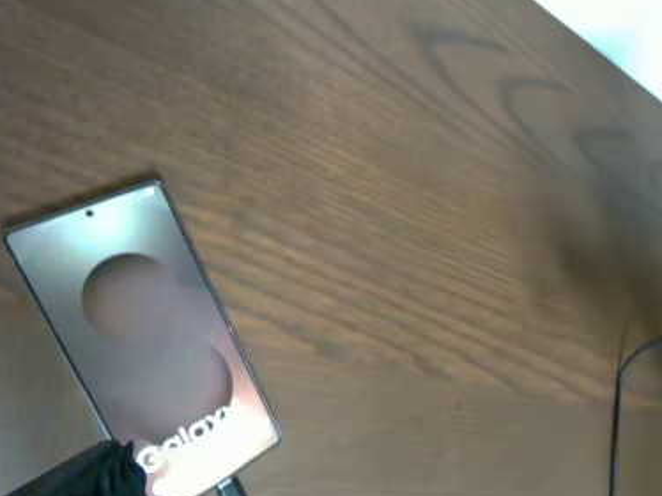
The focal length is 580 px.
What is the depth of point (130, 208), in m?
0.293
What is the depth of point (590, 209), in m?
0.560
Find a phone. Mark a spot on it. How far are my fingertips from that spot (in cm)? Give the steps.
Where the fingertips would meet: pixel (407, 475), depth ≈ 9.5 cm
Phone: pixel (103, 255), depth ≈ 28.5 cm
Forward = object depth - fingertip depth = 28.5 - 9.5 = 19.0 cm
Right of the fingertips ≈ -15.4 cm
Down from the fingertips ≈ -4.2 cm
Distance = √(forward² + right² + down²) = √(19.0² + (-15.4)² + (-4.2)²) = 24.8 cm
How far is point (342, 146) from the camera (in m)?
0.389
